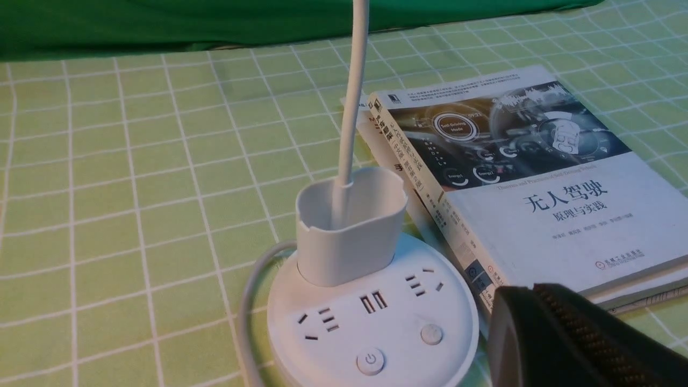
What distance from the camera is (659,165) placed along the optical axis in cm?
46.4

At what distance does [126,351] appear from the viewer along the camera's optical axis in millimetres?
307

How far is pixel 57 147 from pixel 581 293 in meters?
0.43

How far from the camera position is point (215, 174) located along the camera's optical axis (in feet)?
1.38

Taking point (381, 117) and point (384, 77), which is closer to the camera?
point (381, 117)

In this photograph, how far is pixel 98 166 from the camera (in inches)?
16.44

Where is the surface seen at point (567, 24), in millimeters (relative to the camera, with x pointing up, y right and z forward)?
(237, 301, 663)

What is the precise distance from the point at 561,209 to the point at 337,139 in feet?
0.68

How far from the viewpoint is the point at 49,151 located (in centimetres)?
42.6

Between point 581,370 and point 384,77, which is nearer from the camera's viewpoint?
point 581,370

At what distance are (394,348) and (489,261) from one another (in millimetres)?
90

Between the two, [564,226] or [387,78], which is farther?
[387,78]

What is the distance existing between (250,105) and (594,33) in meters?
0.48

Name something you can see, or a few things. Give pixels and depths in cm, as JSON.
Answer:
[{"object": "power button", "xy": [371, 361], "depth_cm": 27.6}]

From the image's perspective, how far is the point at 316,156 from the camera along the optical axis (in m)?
0.45

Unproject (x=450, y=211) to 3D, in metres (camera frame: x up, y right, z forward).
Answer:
(-0.009, 0.077, 0.360)

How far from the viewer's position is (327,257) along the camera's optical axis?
0.944ft

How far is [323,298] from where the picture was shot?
306mm
